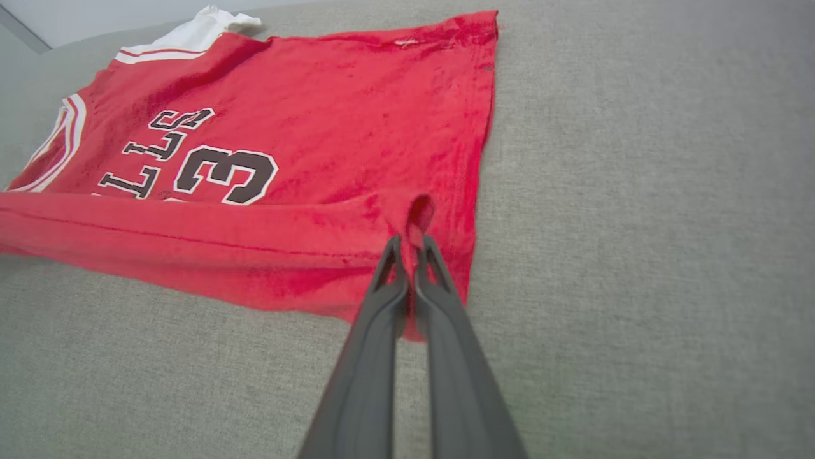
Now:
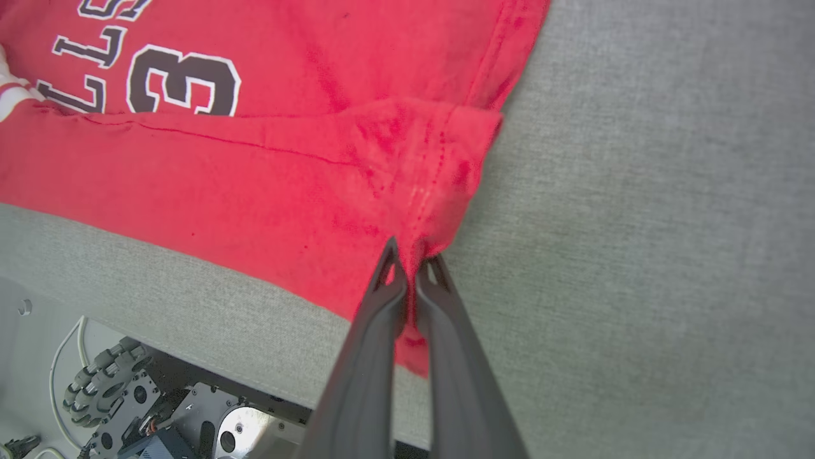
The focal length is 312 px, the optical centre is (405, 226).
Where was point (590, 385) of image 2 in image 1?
out of view
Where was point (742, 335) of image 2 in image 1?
out of view
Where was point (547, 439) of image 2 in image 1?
out of view
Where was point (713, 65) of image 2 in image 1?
[607, 258]
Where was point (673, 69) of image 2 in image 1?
[578, 262]
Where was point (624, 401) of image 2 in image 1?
out of view
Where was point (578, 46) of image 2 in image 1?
[504, 246]
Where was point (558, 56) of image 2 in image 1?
[490, 254]
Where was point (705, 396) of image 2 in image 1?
out of view
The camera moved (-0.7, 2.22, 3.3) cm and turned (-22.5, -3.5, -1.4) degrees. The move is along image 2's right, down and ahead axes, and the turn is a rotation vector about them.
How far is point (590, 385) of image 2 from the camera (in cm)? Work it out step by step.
In image 1: out of view, so can't triangulate
Depth ≈ 13.1 cm
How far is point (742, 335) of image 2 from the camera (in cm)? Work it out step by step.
In image 1: out of view, so can't triangulate
Depth ≈ 11.7 cm
